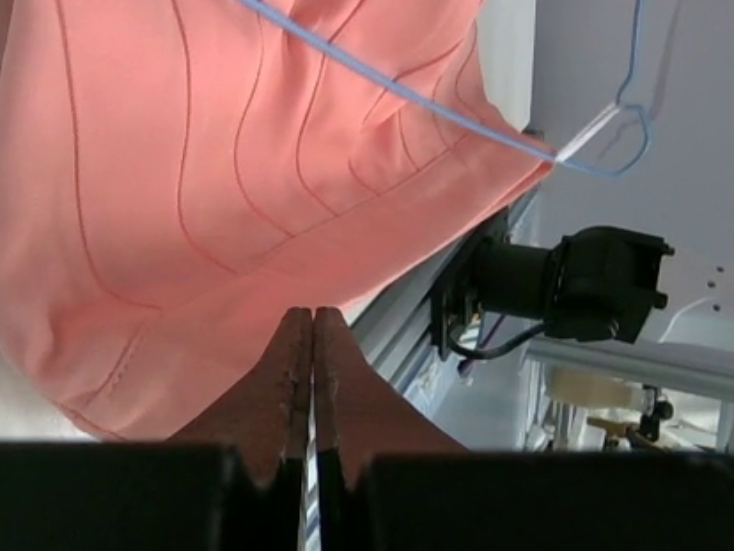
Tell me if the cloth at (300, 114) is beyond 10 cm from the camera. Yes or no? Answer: yes
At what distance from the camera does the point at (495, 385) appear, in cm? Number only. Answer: 80.1
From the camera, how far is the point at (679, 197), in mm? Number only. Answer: 820
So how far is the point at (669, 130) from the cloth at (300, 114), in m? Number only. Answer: 0.649
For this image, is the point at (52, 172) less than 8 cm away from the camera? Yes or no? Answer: no
